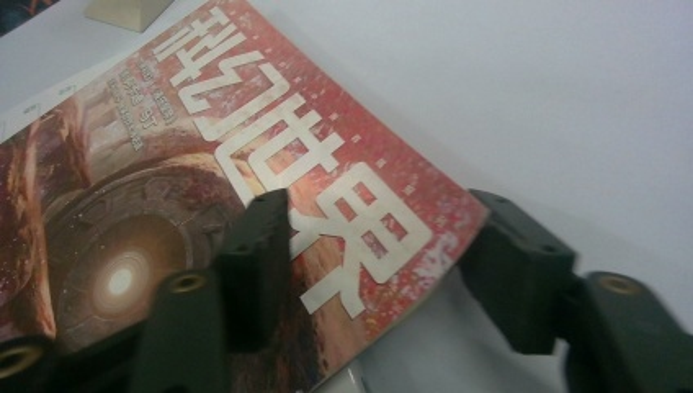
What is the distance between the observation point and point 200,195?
0.446 feet

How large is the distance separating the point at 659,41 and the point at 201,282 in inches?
7.32

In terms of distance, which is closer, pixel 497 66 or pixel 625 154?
pixel 625 154

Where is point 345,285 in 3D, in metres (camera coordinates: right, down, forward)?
(0.000, 0.023, 0.090)

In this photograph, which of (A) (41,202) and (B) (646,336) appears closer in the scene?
(B) (646,336)

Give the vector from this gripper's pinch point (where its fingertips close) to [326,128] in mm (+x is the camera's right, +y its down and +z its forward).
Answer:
(-16, -32, 24)

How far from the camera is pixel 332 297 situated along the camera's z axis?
0.090 m

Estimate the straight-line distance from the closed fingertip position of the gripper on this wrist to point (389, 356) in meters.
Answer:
0.045

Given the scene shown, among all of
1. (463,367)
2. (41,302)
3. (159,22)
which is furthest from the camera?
(159,22)

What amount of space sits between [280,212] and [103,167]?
127 millimetres

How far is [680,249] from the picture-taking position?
4.22 inches

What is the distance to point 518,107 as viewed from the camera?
142 mm

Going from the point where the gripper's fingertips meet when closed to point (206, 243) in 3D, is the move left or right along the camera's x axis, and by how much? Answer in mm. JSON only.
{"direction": "left", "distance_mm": 55}

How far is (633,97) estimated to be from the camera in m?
0.132

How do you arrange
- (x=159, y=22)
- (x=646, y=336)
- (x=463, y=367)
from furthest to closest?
(x=159, y=22) > (x=463, y=367) > (x=646, y=336)

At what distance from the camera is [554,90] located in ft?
0.464

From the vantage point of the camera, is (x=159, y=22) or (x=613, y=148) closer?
(x=613, y=148)

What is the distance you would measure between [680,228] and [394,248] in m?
0.094

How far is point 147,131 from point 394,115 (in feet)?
0.393

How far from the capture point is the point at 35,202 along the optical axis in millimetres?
168

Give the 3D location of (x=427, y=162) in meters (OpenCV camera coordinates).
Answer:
(0.023, -0.009, 0.102)

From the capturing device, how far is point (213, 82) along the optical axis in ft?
0.592

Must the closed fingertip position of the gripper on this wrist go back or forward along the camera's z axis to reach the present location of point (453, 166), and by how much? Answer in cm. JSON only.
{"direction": "forward", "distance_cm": 2.5}

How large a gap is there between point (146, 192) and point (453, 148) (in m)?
0.129

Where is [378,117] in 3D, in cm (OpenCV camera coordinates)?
(1.4, -3.5, 15.6)

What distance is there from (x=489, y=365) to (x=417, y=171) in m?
0.062

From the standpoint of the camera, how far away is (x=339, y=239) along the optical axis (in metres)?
0.097
